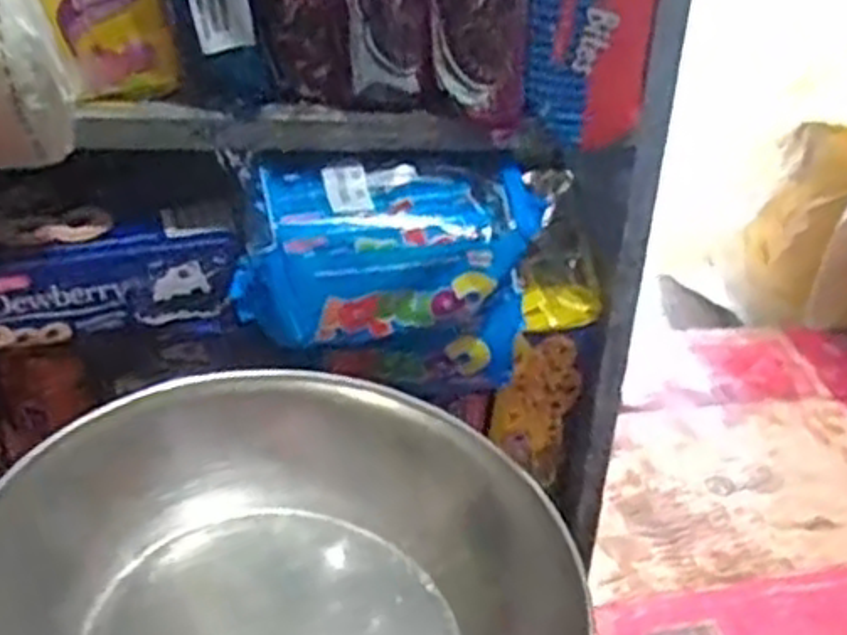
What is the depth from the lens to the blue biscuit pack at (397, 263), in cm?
50.7
